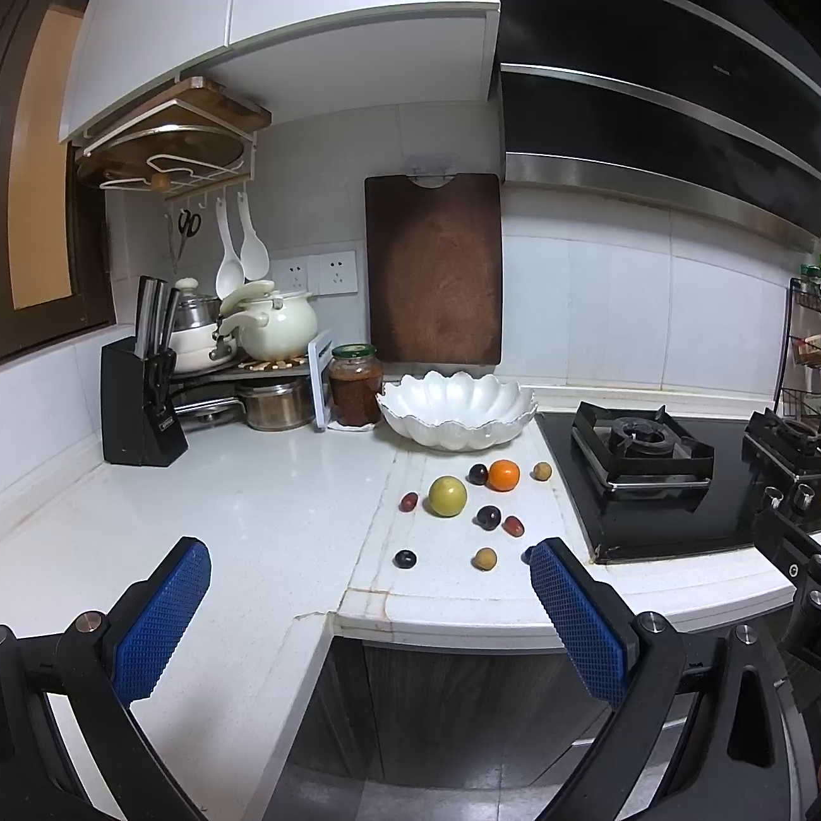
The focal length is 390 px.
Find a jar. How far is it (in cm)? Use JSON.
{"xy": [355, 393], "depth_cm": 70.1}
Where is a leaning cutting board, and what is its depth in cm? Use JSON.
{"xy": [435, 268], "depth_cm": 70.2}
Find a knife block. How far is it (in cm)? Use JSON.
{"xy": [138, 403], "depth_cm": 57.6}
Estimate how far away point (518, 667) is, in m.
0.344
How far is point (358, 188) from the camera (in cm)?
68.8
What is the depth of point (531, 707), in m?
0.375
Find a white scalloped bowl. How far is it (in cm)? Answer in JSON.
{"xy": [458, 410], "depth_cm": 75.7}
